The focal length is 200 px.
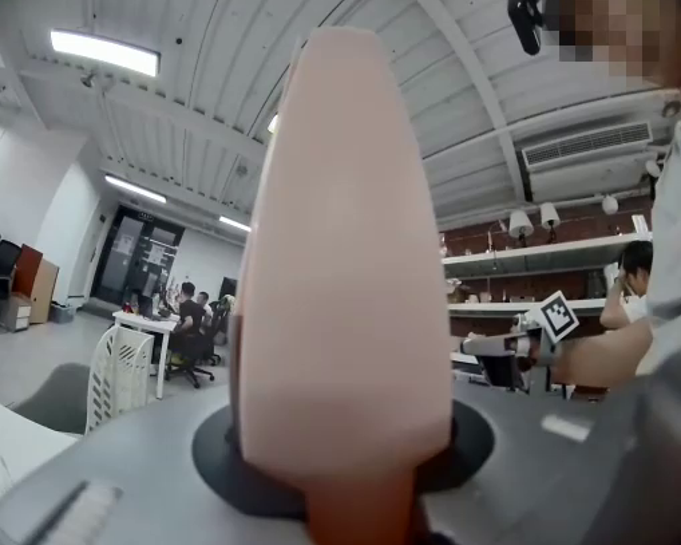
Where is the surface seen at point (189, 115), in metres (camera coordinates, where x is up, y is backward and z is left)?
(1.587, -1.418, 1.521)

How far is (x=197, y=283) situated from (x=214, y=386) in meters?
3.093

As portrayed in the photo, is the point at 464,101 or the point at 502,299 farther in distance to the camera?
the point at 502,299

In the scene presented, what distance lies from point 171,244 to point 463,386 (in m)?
5.910

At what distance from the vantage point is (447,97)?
117.1 centimetres

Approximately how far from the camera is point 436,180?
2146 mm

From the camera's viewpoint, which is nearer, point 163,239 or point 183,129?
point 183,129

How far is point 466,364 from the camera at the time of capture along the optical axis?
1532mm

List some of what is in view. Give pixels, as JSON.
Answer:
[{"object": "pink slab", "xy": [339, 265]}]

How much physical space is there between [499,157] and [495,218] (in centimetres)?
74.6

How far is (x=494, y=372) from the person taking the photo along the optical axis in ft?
0.923

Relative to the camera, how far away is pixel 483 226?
2154 mm

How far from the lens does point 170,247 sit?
3.987 meters

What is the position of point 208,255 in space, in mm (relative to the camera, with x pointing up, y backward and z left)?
(431, -4484, 3314)

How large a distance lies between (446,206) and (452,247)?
62.5 cm

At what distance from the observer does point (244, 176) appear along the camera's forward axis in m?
2.592

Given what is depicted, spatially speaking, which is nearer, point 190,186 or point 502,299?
point 502,299

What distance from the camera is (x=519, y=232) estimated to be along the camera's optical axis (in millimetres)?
1374
